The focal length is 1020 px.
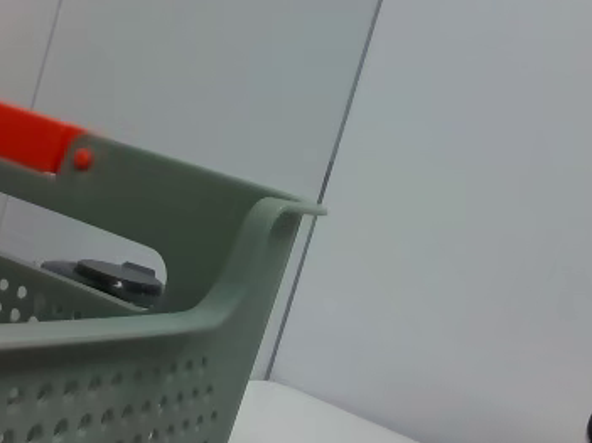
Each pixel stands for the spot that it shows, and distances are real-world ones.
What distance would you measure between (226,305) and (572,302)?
589mm

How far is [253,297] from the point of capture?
1.072ft

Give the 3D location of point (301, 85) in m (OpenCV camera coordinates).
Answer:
(0.004, -0.110, 0.829)

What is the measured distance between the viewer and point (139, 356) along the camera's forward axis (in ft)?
0.88

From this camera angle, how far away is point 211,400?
1.070 ft

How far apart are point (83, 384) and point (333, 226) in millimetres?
667

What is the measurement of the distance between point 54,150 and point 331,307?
506mm

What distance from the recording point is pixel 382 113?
896mm

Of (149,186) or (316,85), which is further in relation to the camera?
(316,85)

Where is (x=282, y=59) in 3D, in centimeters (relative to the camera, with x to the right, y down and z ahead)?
(-1.0, -12.5, 79.2)

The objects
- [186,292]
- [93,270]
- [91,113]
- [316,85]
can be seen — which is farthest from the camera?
[316,85]

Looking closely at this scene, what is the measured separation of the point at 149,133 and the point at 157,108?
1.8 centimetres

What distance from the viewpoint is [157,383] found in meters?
0.29

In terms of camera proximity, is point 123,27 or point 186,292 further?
point 123,27

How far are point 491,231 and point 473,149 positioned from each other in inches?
2.78

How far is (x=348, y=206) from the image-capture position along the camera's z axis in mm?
905

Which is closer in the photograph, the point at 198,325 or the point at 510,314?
the point at 198,325

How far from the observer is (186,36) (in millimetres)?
677

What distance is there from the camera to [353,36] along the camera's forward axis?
881mm

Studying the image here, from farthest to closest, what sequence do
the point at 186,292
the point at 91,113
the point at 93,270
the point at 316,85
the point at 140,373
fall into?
the point at 316,85
the point at 91,113
the point at 93,270
the point at 186,292
the point at 140,373

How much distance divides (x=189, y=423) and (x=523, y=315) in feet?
1.89

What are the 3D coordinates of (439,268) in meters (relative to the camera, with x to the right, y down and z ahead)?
(0.120, 0.040, 0.873)

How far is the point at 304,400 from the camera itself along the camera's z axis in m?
0.88
